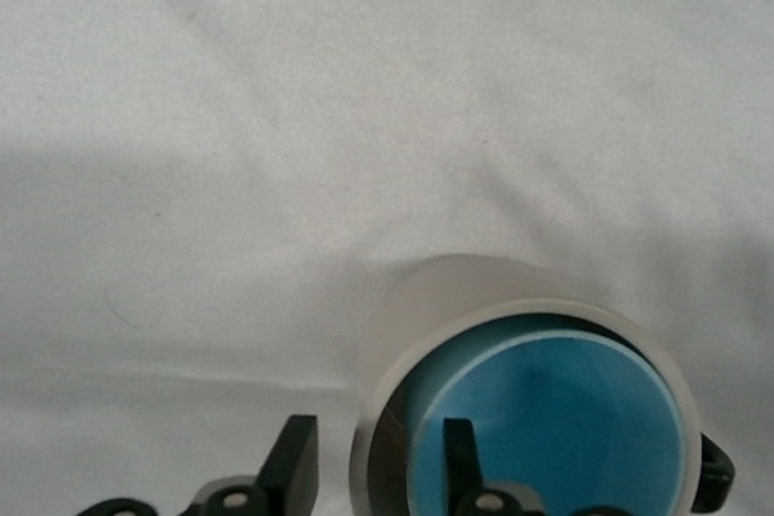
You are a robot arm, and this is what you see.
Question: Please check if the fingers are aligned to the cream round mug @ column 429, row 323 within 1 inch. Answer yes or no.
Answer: No.

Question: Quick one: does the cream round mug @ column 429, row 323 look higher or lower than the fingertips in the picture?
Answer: Higher.

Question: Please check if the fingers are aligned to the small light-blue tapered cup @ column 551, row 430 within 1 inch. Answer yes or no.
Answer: No.

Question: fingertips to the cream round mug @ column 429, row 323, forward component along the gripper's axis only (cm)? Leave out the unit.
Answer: 1.1

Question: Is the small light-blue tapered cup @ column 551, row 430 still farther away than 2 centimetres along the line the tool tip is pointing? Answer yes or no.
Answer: Yes.

